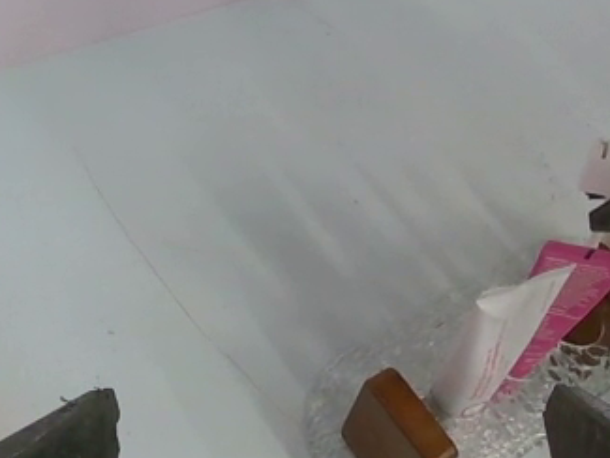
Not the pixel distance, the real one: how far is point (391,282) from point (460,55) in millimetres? about 262 mm
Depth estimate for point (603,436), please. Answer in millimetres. about 115 mm
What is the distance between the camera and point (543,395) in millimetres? about 428 mm
